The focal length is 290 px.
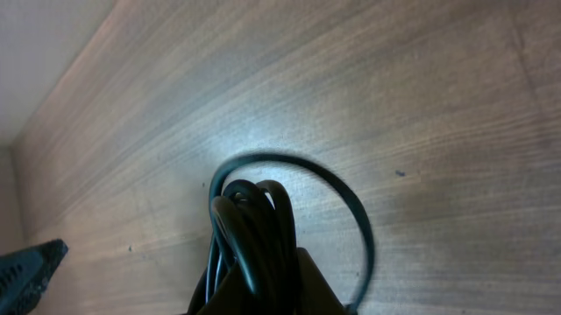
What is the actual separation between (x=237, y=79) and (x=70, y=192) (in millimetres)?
510

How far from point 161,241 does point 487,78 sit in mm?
420

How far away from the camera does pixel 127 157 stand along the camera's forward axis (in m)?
0.453

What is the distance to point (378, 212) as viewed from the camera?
23.3 centimetres

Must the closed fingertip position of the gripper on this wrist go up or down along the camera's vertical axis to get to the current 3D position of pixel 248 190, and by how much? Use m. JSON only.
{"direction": "up", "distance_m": 0.023}

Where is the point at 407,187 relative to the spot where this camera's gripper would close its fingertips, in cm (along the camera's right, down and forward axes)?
(10.0, -1.1, 12.4)

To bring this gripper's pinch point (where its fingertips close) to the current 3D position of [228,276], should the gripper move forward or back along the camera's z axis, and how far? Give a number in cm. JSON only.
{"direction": "back", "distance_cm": 2.4}

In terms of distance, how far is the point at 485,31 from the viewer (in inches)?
7.32

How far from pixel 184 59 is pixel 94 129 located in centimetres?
27.6

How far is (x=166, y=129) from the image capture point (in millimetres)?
389

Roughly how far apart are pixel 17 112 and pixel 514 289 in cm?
92.7

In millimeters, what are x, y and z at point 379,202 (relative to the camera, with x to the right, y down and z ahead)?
(83, 37, 232)

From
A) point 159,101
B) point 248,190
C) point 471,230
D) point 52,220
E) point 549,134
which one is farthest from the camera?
point 52,220

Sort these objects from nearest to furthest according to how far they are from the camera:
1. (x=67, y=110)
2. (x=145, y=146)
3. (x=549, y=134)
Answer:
(x=549, y=134), (x=145, y=146), (x=67, y=110)

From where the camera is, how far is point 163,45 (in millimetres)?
382

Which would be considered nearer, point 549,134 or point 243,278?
point 243,278

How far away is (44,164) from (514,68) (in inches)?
34.18

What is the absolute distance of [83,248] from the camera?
57.2cm

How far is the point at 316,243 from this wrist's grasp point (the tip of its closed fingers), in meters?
0.182

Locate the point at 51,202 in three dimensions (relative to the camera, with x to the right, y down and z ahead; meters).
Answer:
(-0.533, 0.108, 0.662)

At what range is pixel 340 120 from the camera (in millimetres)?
247

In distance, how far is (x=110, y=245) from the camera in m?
0.506

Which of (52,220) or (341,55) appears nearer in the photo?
(341,55)

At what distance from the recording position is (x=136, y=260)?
455 mm

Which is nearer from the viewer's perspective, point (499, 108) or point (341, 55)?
point (499, 108)

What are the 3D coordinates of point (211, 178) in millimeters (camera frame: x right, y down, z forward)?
(-79, 25, 343)
